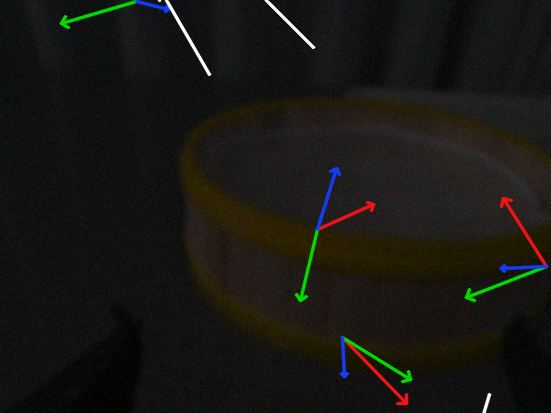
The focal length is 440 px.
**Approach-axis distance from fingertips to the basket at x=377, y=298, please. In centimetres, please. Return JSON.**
{"estimate_cm": 6.4}

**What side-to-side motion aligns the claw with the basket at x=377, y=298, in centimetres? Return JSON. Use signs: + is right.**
{"right_cm": 3.1}

